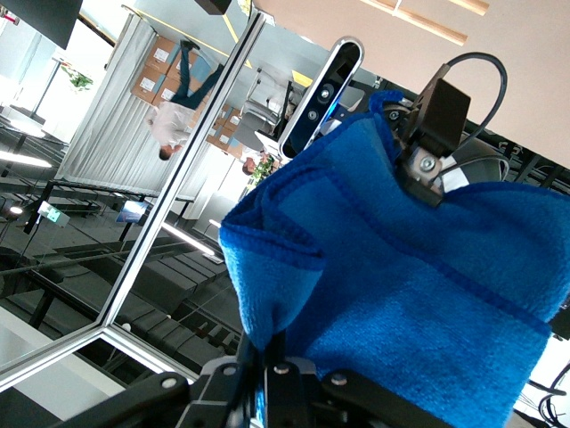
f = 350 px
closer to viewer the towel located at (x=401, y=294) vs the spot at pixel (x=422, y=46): the towel located at (x=401, y=294)
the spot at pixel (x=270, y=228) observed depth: 5.5 inches
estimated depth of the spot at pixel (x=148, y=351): 46.3 inches
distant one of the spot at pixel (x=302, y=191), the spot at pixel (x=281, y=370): the spot at pixel (x=302, y=191)
